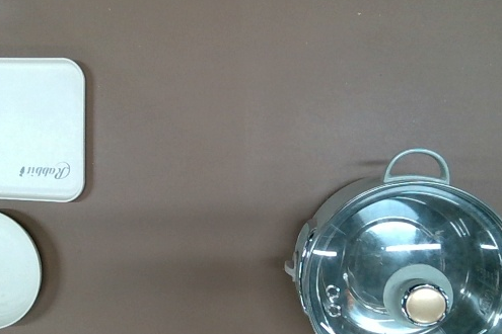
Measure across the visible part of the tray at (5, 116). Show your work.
Physical size ≈ 22.0 cm
Edge pixels: (6, 59), (6, 198)
Size in pixels = 198 - 59 = 139 px
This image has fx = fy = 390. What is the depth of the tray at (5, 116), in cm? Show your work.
Depth = focal length * physical size / size in pixels = 390 * 22.0 / 139 = 61.7 cm
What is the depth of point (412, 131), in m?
0.548
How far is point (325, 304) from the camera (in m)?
0.446
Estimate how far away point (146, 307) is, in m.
0.620
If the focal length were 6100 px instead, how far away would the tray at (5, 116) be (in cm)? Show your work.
Depth = focal length * physical size / size in pixels = 6100 * 22.0 / 139 = 965.5 cm
